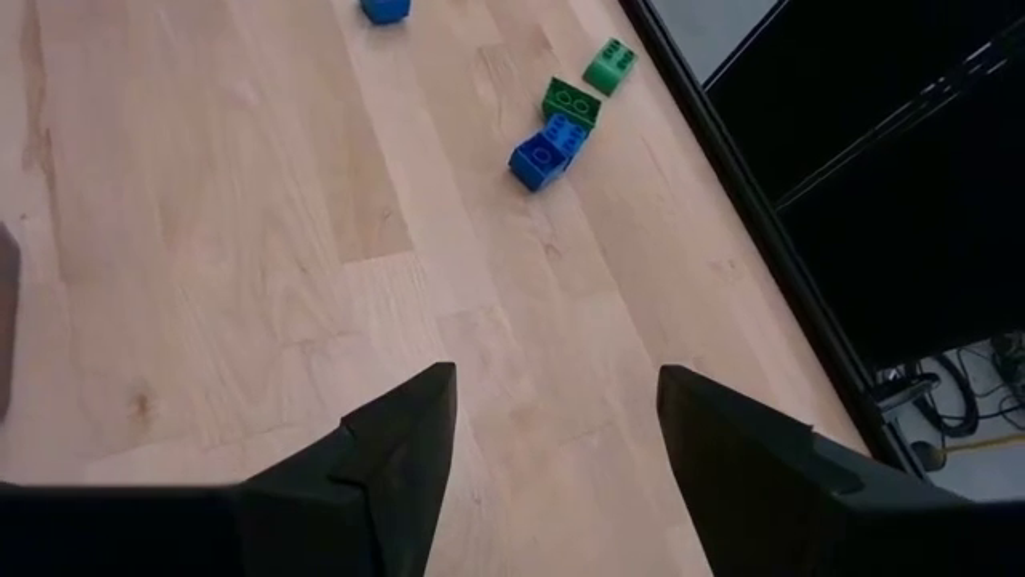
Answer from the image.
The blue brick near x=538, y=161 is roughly 3.8 cm across.
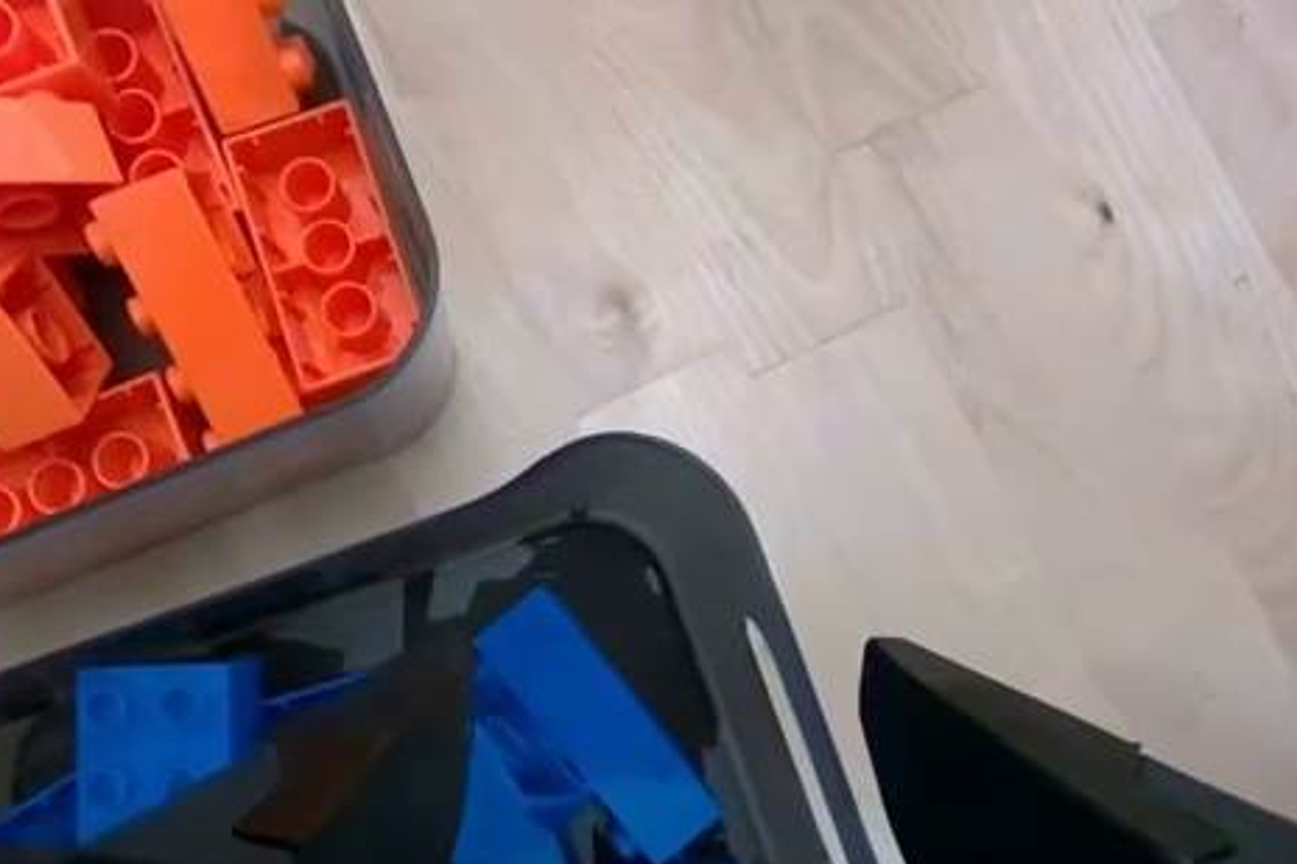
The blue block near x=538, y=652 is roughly 2.0 cm across.
